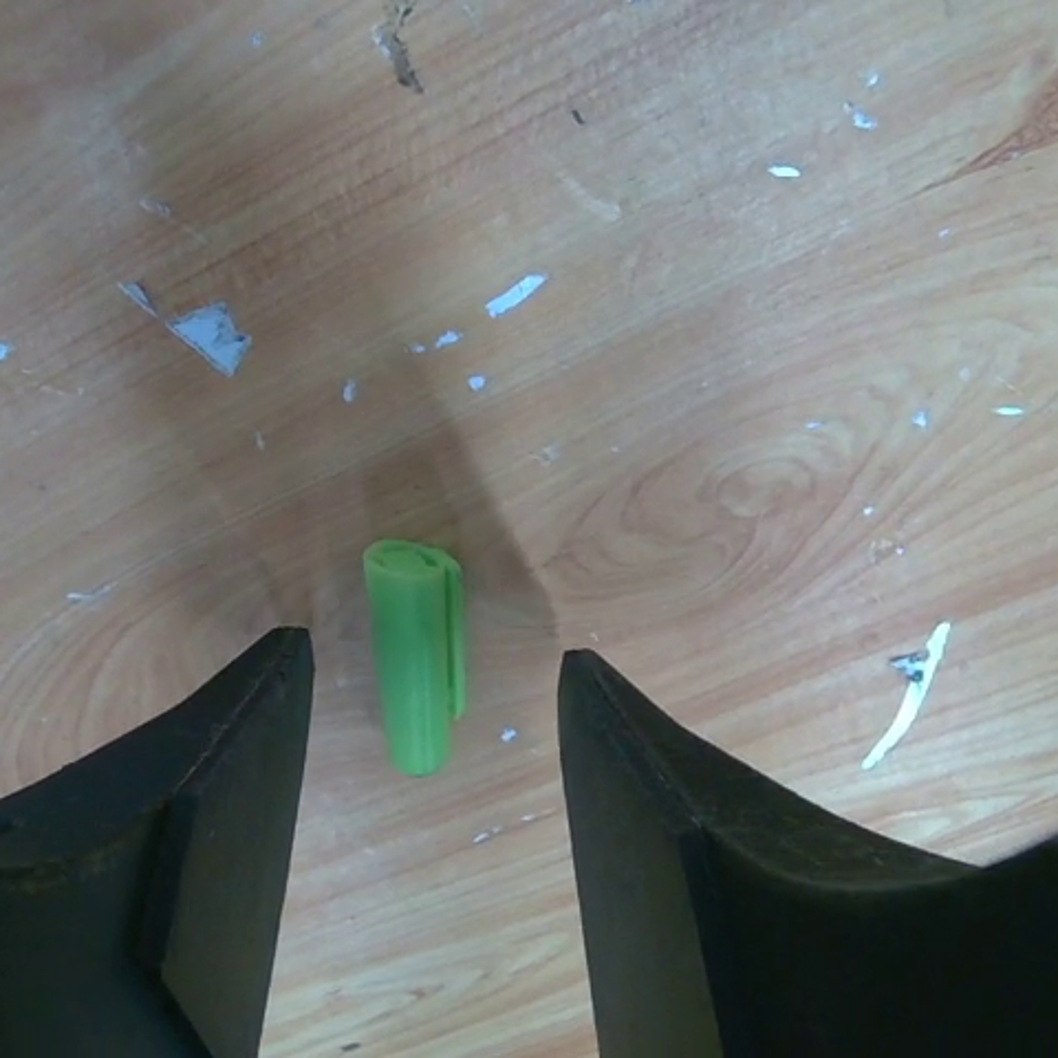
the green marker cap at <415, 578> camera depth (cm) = 14.1
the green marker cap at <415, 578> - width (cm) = 1.4
